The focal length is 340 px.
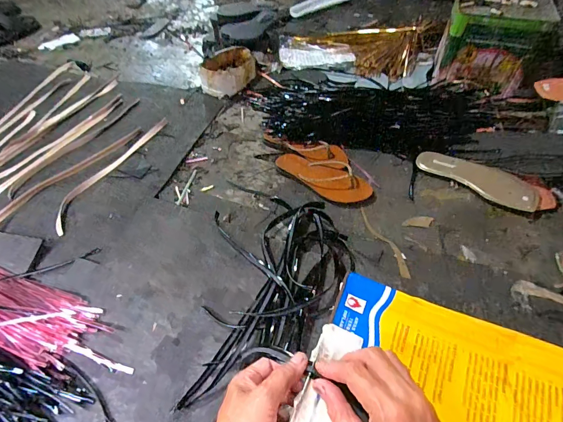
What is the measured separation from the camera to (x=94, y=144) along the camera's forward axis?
91.7cm

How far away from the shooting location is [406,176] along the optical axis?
88.5 centimetres

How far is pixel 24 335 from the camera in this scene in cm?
55.2

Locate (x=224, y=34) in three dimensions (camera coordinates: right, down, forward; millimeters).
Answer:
(-199, -609, 1174)

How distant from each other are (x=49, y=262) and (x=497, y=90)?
1224 mm

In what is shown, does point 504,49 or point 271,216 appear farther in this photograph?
point 504,49

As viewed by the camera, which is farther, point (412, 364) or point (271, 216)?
point (271, 216)

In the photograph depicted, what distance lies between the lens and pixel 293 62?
1165 mm

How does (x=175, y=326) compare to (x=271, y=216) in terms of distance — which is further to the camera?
(x=271, y=216)

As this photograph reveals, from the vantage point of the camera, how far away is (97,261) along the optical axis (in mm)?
681

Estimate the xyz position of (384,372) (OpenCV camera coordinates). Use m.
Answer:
(0.085, 0.135, 0.295)

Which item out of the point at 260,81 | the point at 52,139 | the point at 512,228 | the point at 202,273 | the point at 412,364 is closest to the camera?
the point at 412,364

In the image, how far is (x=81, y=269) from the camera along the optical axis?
667 millimetres

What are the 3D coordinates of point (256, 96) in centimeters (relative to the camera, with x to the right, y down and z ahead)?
(-8.1, -36.8, 110.1)

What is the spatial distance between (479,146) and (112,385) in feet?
3.177

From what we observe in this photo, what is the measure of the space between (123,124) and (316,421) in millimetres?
936

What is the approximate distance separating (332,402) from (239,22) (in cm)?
122.4

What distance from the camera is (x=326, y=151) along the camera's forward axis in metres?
0.900

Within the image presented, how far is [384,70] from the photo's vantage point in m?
1.150

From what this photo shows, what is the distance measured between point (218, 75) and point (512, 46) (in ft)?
2.663

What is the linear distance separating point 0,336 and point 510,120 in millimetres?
1250

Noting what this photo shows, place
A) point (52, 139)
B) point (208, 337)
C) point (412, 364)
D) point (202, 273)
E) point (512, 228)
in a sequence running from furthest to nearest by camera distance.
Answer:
point (52, 139) > point (512, 228) > point (202, 273) > point (208, 337) > point (412, 364)

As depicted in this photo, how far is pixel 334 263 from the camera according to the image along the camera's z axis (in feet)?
2.178
